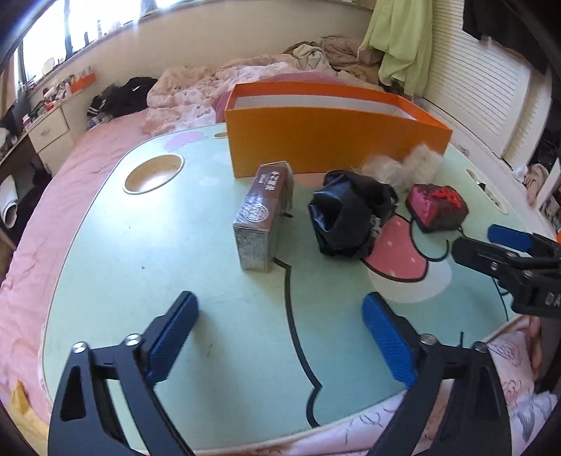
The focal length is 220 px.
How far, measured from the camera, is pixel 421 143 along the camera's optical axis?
7.07 inches

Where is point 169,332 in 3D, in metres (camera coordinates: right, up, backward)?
(-0.052, -0.042, -0.079)

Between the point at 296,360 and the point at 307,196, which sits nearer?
the point at 296,360

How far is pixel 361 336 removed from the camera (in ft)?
0.37

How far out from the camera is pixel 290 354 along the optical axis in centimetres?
10.9

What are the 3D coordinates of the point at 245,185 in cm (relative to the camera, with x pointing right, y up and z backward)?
(-3.6, 5.0, -19.3)

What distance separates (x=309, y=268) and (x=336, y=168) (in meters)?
0.12

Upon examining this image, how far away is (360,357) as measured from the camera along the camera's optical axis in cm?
10.6

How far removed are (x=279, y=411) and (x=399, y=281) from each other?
116mm

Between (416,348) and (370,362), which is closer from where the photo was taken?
(416,348)

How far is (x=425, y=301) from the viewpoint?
0.406 feet

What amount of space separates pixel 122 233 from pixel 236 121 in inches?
5.52

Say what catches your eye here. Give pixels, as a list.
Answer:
- pink bed (116,140)
- quilt (196,87)

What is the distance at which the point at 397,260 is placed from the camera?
146 millimetres

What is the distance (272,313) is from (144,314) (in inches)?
3.55

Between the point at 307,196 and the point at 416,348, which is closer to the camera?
the point at 416,348

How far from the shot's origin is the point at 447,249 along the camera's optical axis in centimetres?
15.2

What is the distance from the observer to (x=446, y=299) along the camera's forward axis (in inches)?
4.84
